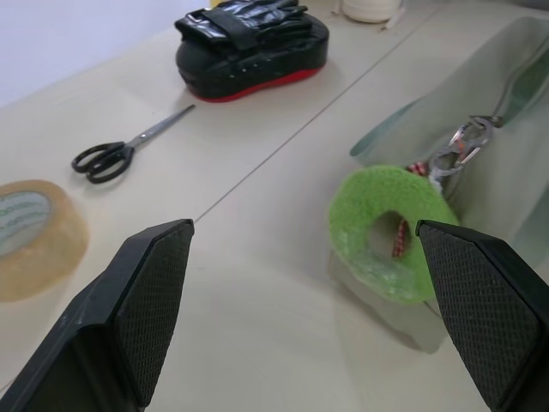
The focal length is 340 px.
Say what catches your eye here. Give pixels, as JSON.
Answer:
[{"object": "green plush keychain", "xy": [390, 231]}]

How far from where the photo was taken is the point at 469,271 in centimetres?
7.7

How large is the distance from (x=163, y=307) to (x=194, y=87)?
16.63 inches

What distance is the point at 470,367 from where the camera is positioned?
2.97 inches

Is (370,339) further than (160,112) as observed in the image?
No

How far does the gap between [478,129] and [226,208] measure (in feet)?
0.757

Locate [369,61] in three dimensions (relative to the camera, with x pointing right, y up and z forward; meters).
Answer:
(0.145, 0.225, 0.514)

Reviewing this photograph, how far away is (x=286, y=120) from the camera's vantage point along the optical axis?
1.401ft

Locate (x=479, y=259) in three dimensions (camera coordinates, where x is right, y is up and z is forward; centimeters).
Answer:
(4.5, -1.1, 7.3)

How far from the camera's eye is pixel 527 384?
0.061 metres

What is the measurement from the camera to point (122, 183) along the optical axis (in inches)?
14.39

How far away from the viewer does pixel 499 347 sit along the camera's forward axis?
0.066 meters

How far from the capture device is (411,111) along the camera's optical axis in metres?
0.203

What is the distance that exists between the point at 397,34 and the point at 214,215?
46.8cm

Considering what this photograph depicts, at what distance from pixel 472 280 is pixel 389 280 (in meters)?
0.104

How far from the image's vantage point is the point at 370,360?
232mm

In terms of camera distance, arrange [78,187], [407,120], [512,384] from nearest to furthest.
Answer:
[512,384], [407,120], [78,187]

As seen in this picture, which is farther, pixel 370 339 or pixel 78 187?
pixel 78 187
